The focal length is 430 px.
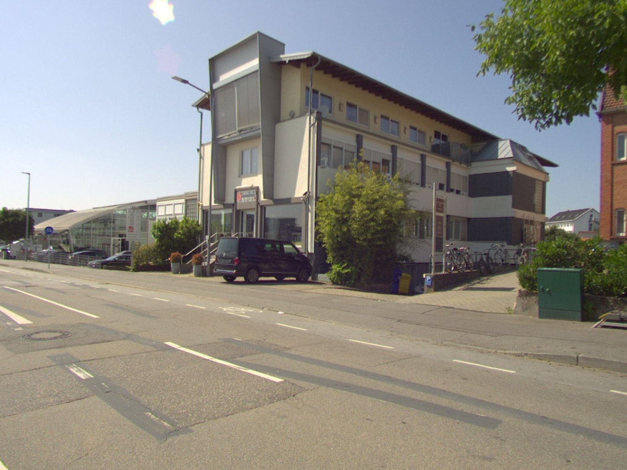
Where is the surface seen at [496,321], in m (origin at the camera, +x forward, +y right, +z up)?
(10.28, 4.18, -1.94)

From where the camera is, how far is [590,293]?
9.42 meters

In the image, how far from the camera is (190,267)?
78.8 ft

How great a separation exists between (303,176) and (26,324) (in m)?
15.4

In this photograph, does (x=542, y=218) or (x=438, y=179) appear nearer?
(x=438, y=179)

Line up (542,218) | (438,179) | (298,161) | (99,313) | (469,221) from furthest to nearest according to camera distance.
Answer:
(542,218) → (469,221) → (438,179) → (298,161) → (99,313)

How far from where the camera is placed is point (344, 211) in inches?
810

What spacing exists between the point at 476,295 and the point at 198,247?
19.6 meters

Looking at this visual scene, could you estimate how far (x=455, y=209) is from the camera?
32.3m

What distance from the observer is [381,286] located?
67.8 ft

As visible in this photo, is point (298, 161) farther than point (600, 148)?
No

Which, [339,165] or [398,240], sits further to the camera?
[339,165]

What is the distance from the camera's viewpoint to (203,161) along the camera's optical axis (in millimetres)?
29245

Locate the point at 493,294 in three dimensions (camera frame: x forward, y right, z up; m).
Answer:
(14.93, 5.98, -1.95)

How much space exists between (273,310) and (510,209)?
83.1ft

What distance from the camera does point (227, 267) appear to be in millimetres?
17907

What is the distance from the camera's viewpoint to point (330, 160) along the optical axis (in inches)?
910

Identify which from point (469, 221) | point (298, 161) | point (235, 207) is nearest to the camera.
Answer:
point (298, 161)

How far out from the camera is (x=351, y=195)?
795 inches

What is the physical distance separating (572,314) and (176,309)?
1015 cm

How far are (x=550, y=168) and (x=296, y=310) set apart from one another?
4536cm

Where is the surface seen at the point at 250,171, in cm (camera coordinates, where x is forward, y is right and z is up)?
(2583, -378, 370)

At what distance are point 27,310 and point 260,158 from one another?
1585 centimetres
